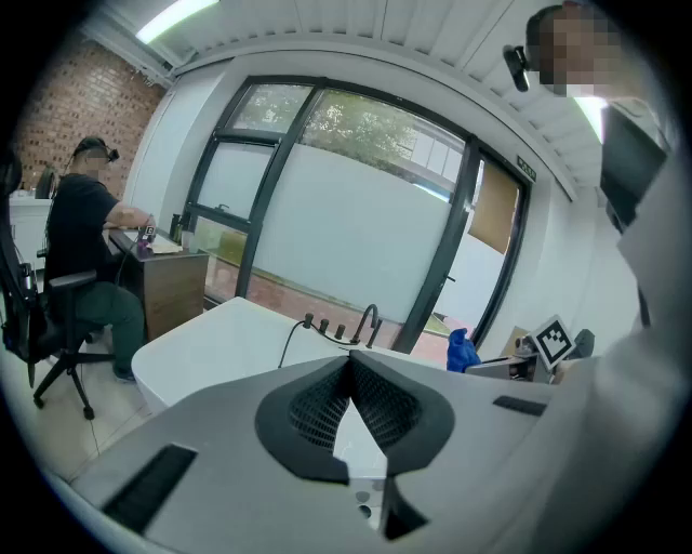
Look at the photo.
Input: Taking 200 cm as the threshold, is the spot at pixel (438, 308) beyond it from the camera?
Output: No
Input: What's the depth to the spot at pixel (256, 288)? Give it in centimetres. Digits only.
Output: 137.4
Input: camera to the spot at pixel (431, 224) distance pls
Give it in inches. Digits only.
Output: 51.2
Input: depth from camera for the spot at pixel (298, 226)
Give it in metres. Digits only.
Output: 1.286
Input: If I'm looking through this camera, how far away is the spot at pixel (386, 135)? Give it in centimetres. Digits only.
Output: 116.3
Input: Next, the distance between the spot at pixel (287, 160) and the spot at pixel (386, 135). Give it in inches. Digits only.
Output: 35.5
